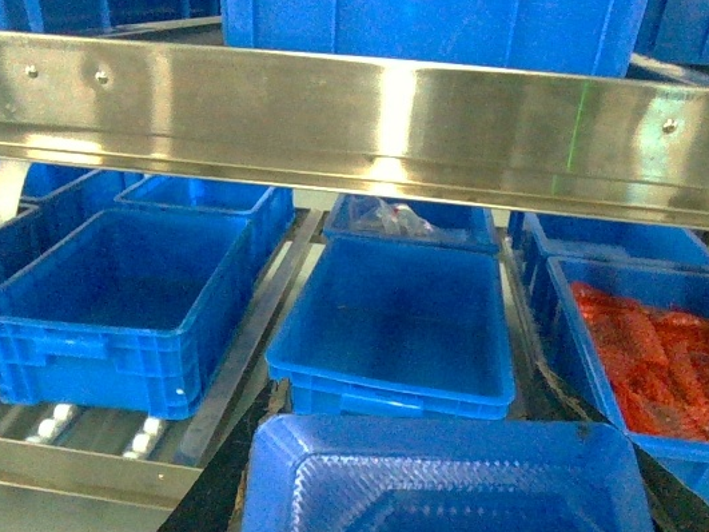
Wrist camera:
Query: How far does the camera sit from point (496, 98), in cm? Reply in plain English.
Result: I'd estimate 36.3 cm.
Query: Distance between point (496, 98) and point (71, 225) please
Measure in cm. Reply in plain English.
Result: Roughly 108.0 cm in a straight line.
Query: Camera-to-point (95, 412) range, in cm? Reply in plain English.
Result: That's 82.7 cm.
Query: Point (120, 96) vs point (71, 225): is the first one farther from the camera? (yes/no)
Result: no
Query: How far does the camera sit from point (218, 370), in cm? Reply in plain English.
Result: Close to 88.7 cm.
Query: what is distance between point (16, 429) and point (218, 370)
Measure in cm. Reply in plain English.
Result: The distance is about 29.7 cm.
